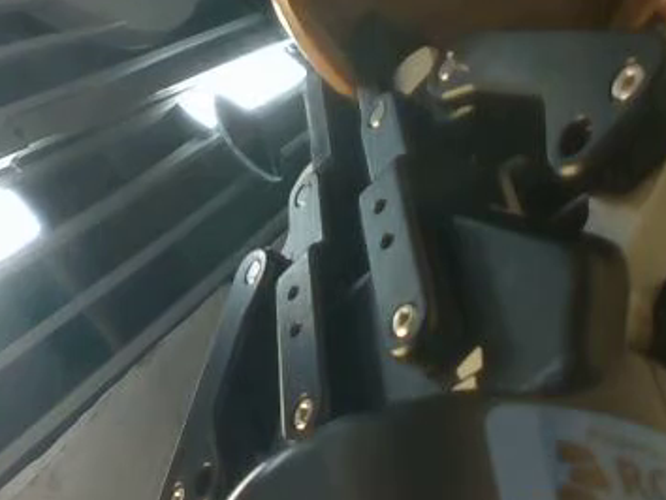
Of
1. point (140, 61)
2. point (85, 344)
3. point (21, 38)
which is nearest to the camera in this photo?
point (85, 344)

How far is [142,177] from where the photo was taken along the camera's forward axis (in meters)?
3.171

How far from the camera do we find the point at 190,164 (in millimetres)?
3416

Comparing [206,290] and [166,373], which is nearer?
[166,373]

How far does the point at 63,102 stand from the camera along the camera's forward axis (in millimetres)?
2938

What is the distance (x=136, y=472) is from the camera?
8.615 ft

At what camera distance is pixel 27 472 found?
238.9cm

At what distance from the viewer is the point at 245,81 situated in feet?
12.425

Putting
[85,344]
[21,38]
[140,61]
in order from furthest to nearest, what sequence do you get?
[140,61]
[21,38]
[85,344]

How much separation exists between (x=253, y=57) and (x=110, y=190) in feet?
3.337

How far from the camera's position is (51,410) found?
2.526 m

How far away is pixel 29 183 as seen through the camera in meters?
2.809

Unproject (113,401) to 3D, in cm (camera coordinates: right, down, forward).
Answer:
(-51.8, 35.9, 267.8)

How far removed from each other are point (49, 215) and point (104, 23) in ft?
2.401

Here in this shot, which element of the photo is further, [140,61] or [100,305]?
[140,61]

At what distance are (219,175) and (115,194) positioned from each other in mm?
532

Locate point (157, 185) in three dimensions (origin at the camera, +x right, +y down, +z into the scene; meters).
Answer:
(-0.501, -0.185, 3.227)

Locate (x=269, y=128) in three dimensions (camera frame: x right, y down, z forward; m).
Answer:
(-0.202, -0.391, 3.664)

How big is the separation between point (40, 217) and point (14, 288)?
0.707ft

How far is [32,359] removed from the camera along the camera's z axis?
8.450 feet

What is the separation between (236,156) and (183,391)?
959 millimetres

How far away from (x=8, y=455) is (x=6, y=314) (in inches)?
14.11
